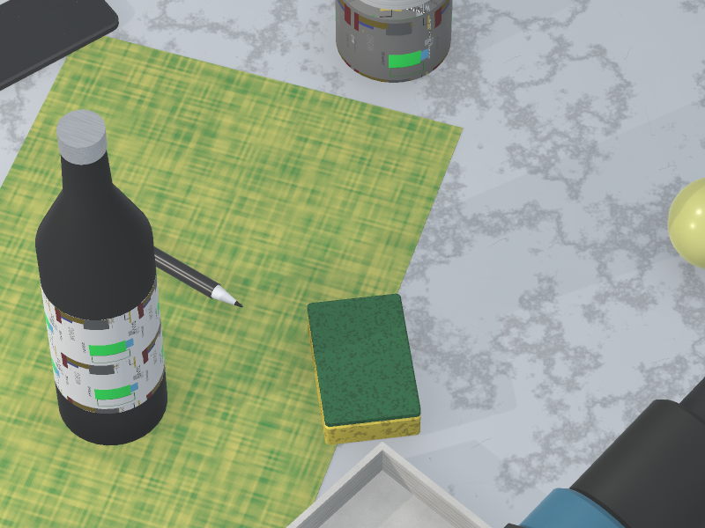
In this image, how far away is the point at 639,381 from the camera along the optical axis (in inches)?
82.56

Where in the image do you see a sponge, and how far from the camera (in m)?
[363, 369], 2.067 m

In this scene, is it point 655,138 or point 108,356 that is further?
point 655,138

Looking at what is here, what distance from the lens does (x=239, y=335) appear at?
2.12 meters

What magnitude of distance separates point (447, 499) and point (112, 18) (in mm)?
505

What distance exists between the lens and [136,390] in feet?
6.63

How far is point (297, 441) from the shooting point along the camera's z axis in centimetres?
206.7

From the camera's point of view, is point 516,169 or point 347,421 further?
point 516,169

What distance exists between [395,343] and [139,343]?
195 millimetres

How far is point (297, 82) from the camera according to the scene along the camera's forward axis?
7.405 ft

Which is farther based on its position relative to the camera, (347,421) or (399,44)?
(399,44)

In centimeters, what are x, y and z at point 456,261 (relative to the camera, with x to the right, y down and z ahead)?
(7.4, -0.2, 215.8)

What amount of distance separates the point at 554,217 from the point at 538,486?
0.754ft

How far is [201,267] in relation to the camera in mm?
2154

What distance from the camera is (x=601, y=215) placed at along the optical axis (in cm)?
218.3

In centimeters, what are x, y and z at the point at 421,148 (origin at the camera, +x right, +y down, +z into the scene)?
(5.1, -8.6, 221.9)

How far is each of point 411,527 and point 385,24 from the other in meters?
0.39

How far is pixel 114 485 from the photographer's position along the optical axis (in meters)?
2.05

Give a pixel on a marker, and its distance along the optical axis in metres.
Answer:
[192, 277], 2.135 metres
